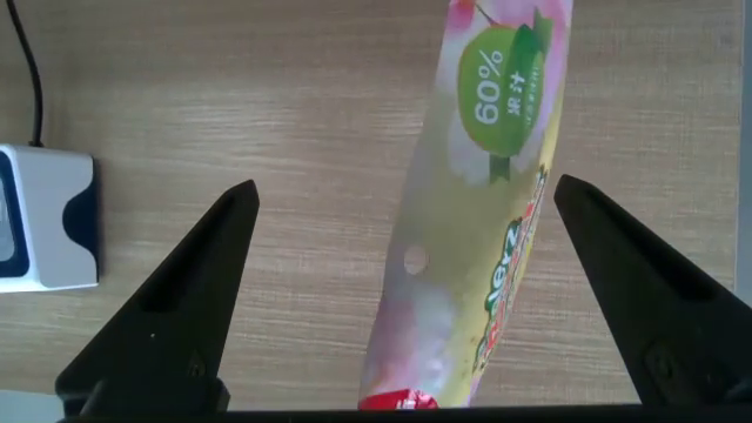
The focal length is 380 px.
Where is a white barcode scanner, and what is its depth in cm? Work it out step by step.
Location: (48, 176)
Edges: (49, 149), (49, 289)
Apparent span = 289 - 149 = 140 px
Actual span ≈ 10.4 cm
Distance = focal length · actual span / apparent span = 380 · 10.4 / 140 = 28.2 cm
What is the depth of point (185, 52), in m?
0.313
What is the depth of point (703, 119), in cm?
27.7
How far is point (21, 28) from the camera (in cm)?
32.8
